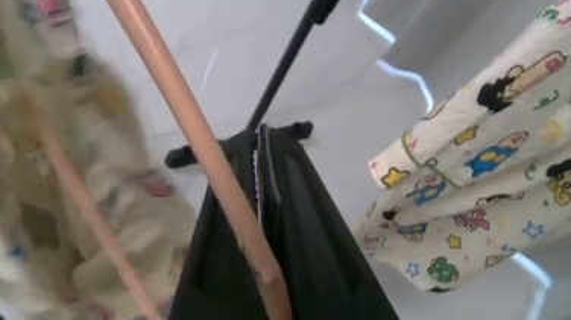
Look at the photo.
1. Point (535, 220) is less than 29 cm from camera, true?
No.
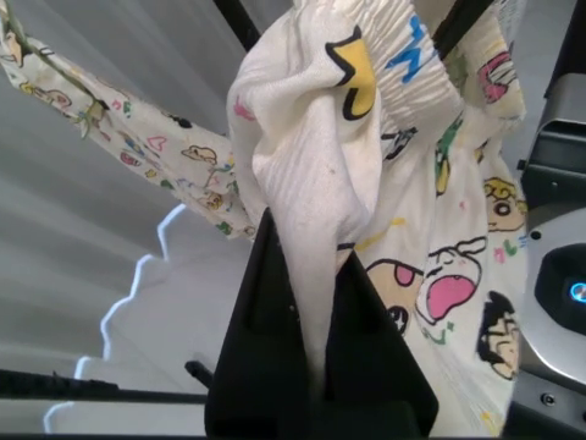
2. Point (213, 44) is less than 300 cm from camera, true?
Yes.
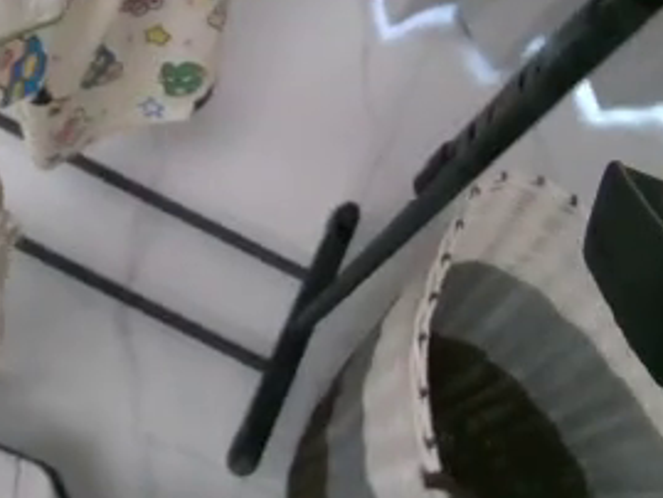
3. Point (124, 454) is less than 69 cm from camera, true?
No.
